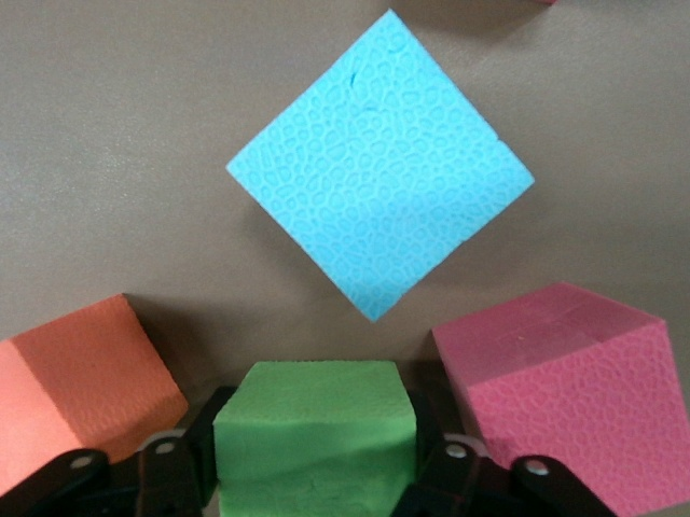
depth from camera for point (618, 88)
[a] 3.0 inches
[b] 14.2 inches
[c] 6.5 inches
c
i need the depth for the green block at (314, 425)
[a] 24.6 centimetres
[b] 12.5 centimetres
b
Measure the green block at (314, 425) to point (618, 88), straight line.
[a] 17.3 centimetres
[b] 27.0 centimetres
a
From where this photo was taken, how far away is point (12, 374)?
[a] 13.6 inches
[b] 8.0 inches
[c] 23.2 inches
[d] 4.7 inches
d
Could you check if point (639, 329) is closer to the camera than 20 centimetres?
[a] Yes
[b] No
a
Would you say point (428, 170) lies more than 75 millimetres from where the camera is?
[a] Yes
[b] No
a
